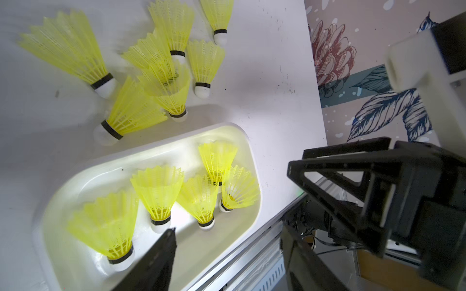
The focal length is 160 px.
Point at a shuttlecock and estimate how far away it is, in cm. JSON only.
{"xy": [62, 41], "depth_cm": 15.5}
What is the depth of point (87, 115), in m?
0.19
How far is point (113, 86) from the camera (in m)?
0.20
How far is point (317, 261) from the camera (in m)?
0.07
